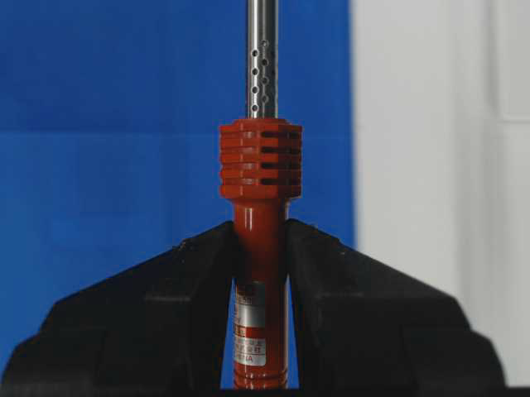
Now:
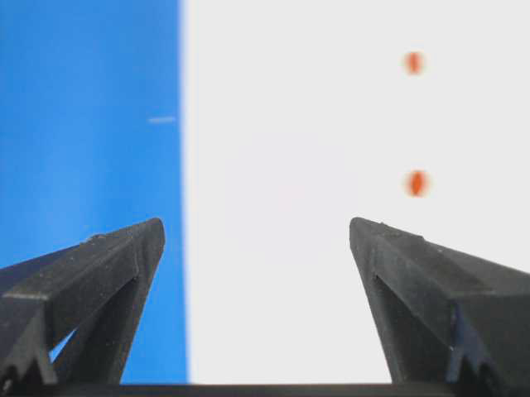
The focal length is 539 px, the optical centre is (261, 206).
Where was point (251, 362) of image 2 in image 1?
[378, 53]
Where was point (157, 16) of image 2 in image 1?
out of view
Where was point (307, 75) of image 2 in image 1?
out of view
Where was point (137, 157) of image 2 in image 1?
out of view
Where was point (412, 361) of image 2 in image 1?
on the gripper
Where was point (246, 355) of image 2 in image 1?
[374, 46]
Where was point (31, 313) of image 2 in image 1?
on the gripper
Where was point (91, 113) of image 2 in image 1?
out of view
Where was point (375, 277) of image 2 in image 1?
on the gripper
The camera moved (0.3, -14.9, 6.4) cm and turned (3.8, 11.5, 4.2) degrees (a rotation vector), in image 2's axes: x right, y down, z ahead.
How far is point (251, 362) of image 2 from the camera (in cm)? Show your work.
In image 1: (378, 53)
Lens distortion: small
Corrected for the turn = (378, 53) rotated by (-3.8, -11.5, -4.2) degrees = (257, 90)
Parallax in y = 90 - 362 = -272 px
Pixels from centre = 90 - 206 = -116 px
Depth = (focal length * move down - pixels from centre * move ahead) / parallax = (539 * (-14.9) - (-116) * 6.4) / (-272) = (-8031.1 - (-742.4)) / (-272) = -7288.7 / (-272) = 26.8 cm
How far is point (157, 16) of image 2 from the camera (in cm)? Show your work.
In image 1: out of view, so can't triangulate
Estimated depth: about 27.6 cm
